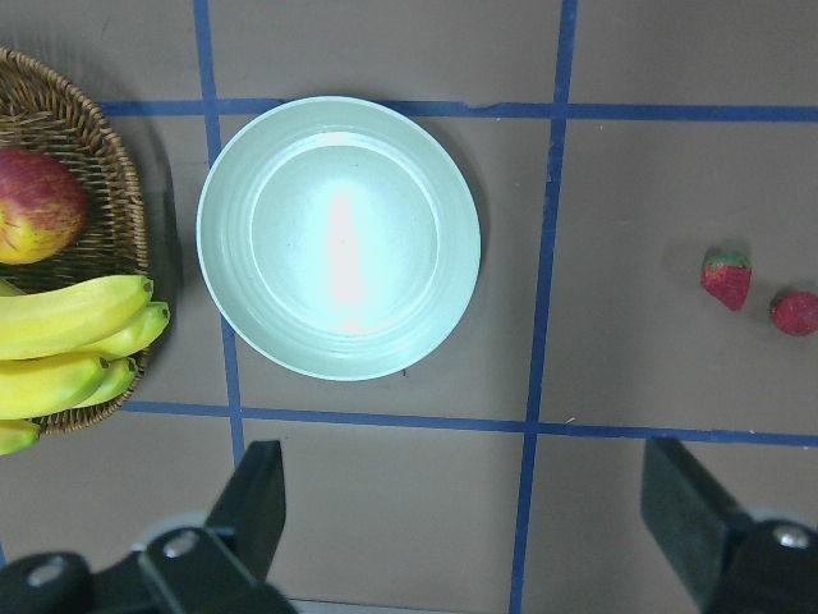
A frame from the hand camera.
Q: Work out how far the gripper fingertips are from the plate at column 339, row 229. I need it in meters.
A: Close to 0.291 m.
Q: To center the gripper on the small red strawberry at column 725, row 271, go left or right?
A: Right.
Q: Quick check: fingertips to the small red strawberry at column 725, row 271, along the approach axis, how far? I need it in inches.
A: I'd say 9.8 in.
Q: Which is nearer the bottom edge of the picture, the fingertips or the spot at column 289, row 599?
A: The spot at column 289, row 599 is closer to the bottom edge than the fingertips.
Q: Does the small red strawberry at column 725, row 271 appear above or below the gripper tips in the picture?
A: The small red strawberry at column 725, row 271 appears above the gripper tips in the picture.
